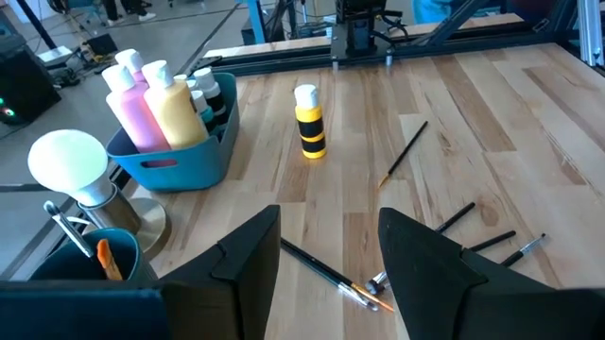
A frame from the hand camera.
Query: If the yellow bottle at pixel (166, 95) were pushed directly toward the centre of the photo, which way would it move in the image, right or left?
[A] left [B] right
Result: B
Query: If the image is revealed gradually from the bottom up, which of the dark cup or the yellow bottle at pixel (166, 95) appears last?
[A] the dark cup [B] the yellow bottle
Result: B
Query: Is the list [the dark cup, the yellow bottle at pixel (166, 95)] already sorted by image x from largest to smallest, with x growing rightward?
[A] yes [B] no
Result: B
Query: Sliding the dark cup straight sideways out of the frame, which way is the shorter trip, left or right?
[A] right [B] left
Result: B
